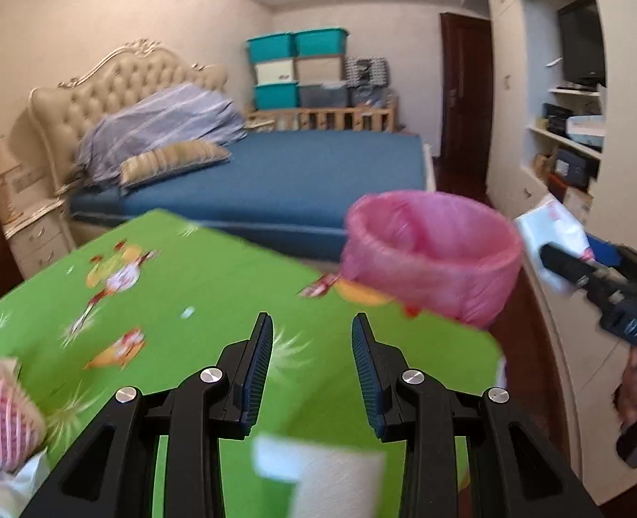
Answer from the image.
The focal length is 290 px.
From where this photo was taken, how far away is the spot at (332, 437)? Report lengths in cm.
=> ~15.7 cm
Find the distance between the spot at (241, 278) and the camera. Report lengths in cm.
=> ~30.1 cm
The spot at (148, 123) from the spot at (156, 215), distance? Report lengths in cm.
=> ~135.4 cm
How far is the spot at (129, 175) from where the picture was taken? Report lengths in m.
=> ~1.052 m
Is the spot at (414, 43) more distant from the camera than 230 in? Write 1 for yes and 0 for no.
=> 0
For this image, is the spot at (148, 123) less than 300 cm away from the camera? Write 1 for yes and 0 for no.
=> 1
